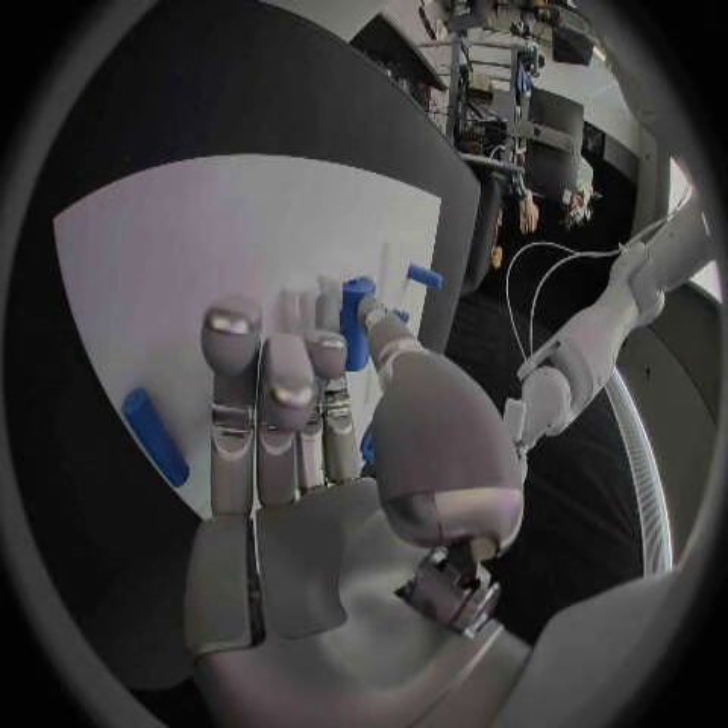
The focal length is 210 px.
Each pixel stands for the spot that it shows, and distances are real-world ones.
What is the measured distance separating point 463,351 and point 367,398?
5.128 ft

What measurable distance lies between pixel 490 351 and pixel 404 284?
1.777 metres

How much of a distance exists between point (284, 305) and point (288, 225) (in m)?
0.042

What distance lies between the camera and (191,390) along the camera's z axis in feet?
0.307

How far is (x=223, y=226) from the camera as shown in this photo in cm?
8.0

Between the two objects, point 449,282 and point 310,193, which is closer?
point 310,193

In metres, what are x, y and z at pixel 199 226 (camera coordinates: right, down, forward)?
(-0.076, -0.052, 0.071)

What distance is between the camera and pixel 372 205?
158 millimetres

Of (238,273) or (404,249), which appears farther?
(404,249)

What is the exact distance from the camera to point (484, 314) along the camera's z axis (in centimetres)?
211.1

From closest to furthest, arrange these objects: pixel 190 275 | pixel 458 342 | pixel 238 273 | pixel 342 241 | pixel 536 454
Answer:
pixel 190 275 < pixel 238 273 < pixel 342 241 < pixel 536 454 < pixel 458 342

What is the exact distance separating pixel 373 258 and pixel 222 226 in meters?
0.137

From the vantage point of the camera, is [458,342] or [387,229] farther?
[458,342]

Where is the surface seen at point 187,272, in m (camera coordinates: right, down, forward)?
(-0.083, -0.035, 0.074)

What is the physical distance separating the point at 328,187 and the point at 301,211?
0.087 ft

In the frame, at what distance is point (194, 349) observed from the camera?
0.089 metres

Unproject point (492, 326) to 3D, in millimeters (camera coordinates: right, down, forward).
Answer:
(1458, -325, 1936)

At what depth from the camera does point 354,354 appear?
0.545ft

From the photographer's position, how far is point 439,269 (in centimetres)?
36.5

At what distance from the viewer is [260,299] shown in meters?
0.113

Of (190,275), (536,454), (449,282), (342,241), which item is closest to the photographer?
(190,275)

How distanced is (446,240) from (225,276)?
0.389 metres

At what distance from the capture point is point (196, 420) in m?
0.100
